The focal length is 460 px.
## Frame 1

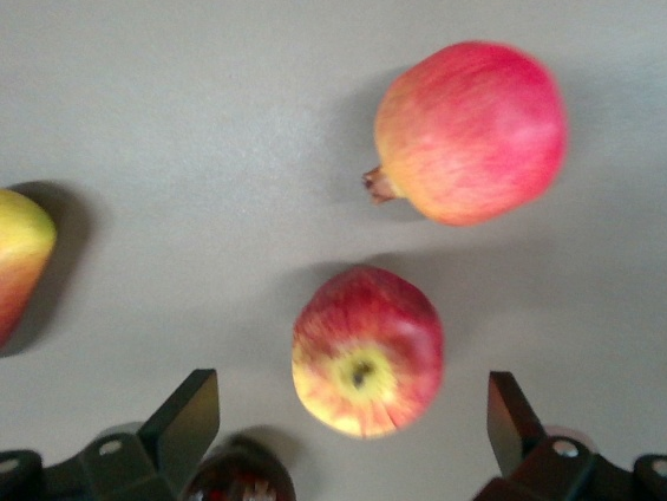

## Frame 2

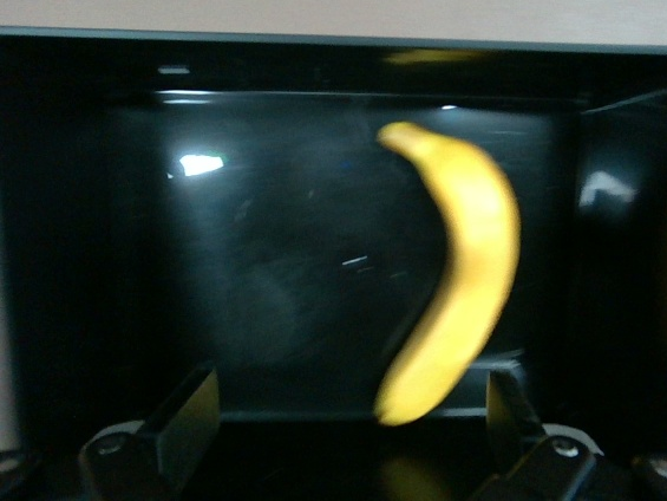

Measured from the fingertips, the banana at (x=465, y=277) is 4.7 inches away.
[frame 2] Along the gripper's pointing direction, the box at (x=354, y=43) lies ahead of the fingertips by 1.4 inches.
